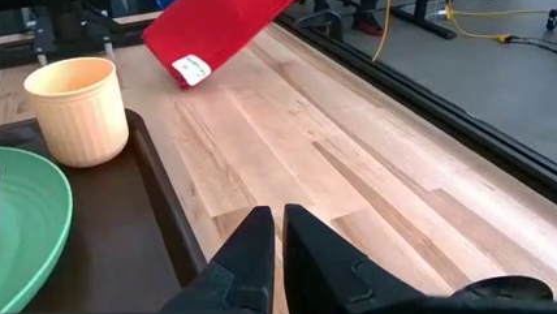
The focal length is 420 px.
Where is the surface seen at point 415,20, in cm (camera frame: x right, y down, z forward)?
(106.7, -107.9, 342.7)

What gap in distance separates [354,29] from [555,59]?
1335 millimetres

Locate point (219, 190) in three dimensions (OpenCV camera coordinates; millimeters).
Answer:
(-57, 32, 394)

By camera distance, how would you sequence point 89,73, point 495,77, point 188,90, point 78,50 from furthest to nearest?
point 495,77 → point 78,50 → point 188,90 → point 89,73

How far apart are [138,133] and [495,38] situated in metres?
3.348

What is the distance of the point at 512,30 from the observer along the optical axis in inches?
130.35

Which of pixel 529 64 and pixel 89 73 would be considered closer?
pixel 89 73

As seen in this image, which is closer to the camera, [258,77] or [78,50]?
[258,77]

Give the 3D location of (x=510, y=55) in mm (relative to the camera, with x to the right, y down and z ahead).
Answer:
(1556, -688, 3003)

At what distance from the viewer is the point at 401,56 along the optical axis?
2994 mm

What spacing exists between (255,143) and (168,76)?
0.225 metres

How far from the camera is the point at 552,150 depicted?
82.30 inches

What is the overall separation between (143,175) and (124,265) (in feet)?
0.351

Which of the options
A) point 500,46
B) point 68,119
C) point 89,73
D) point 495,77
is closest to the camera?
point 68,119

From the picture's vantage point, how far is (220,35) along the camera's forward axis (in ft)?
1.853

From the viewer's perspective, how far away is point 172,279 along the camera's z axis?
30.5 cm

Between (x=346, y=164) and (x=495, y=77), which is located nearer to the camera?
(x=346, y=164)

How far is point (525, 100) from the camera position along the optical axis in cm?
249.1

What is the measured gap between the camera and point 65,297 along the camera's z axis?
0.947 feet

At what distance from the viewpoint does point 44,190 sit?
34.4 centimetres

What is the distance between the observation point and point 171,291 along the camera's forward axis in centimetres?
29.8

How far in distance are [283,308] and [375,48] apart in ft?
9.768

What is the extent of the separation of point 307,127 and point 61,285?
301 millimetres
